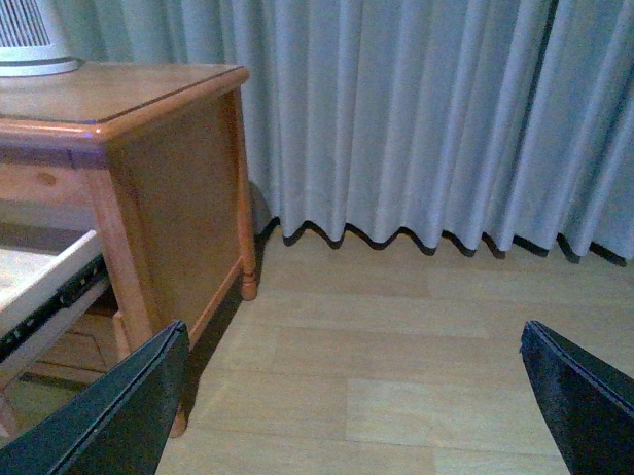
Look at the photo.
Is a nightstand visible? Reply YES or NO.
YES
